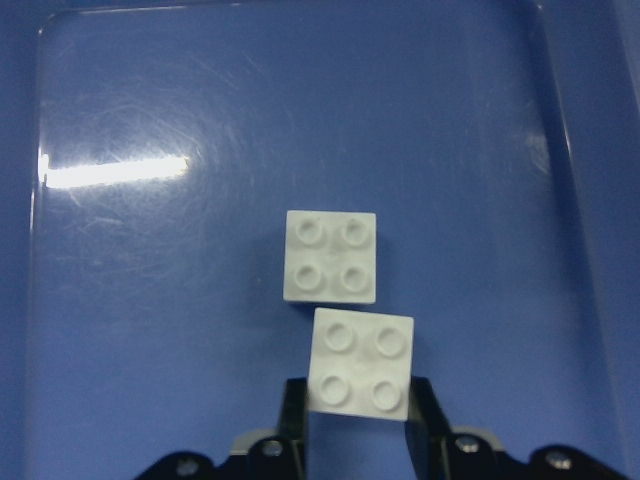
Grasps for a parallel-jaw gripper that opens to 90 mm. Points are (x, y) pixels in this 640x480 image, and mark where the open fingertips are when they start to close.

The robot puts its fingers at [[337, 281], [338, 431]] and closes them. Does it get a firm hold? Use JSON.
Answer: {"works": false, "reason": "finger_hits_object"}

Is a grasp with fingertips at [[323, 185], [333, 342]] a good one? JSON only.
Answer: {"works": true}

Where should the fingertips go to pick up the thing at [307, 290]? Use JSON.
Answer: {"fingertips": [[258, 259], [397, 262]]}

